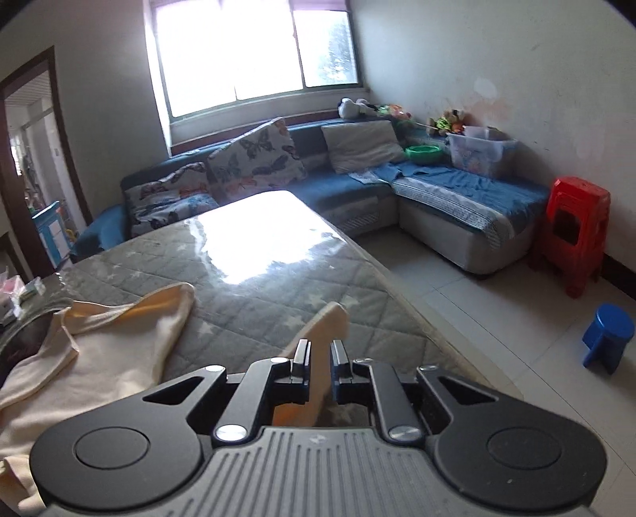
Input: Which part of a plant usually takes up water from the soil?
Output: The roots
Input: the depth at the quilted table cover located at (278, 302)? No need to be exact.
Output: 0.3 m
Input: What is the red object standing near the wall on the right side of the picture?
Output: It is a stack of red stools.
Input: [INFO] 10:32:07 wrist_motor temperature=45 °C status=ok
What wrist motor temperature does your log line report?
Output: 45 °C
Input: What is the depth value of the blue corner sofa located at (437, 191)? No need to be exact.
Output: 1.4 m
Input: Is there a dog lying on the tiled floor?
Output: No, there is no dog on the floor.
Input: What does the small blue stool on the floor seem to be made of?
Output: It seems to be made of plastic.
